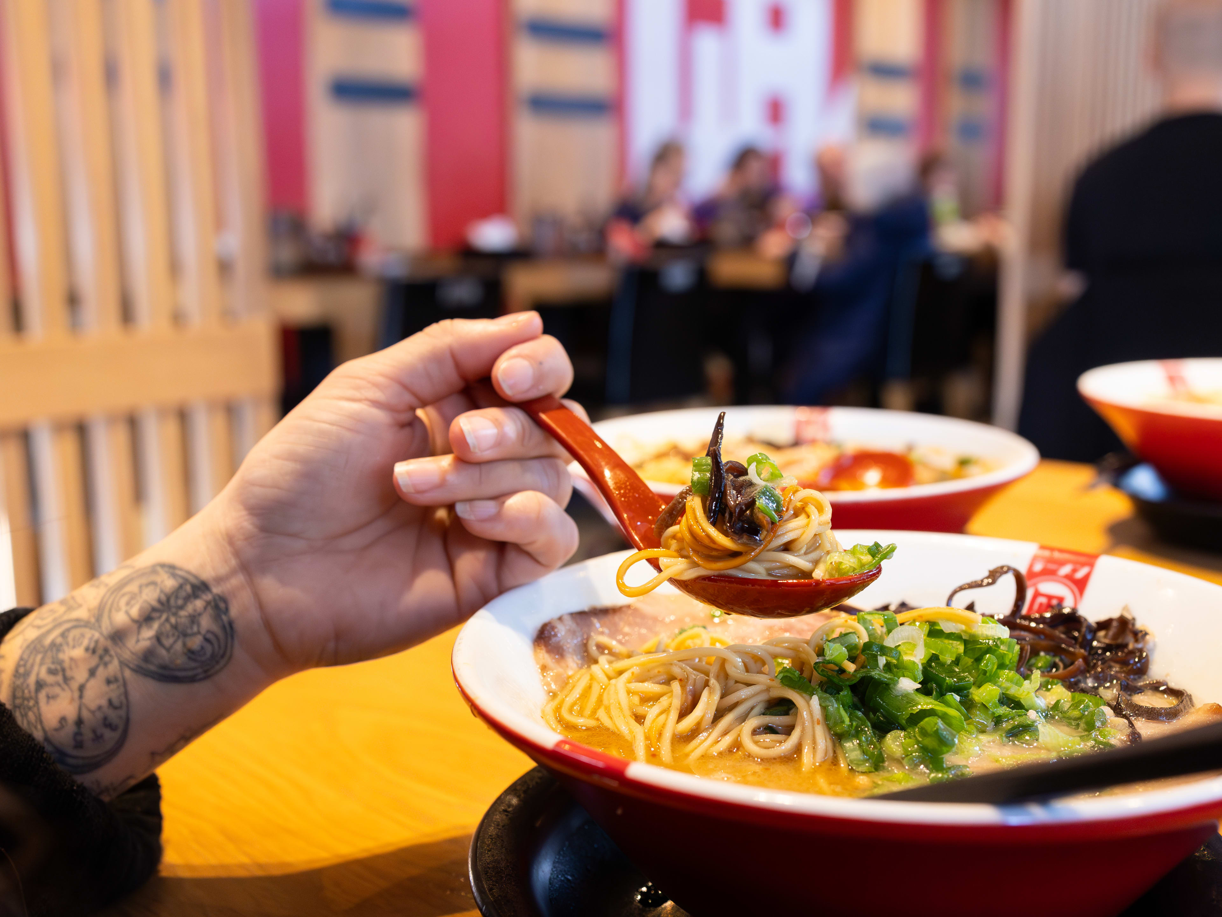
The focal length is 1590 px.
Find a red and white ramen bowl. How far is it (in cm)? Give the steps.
Position in the image: (840, 430)
Endpoints: (594, 427), (1030, 471)
Size in the image = sqrt((1030 - 594)^2 + (471 - 427)^2) = 438 px
Actual size: about 22.1 cm
Distance from the camera = focal length * actual size / size in the image = 1590 * 22.1 / 438 = 80.2 cm
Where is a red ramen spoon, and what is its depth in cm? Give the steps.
Position in the image: (650, 508)
Endpoints: (518, 405), (809, 613)
Size in the image = sqrt((809 - 518)^2 + (613 - 405)^2) = 358 px
Actual size: about 12.1 cm
Distance from the camera = focal length * actual size / size in the image = 1590 * 12.1 / 358 = 53.7 cm
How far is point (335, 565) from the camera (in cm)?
57.8
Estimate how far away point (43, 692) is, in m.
0.53
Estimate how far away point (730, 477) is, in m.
0.49
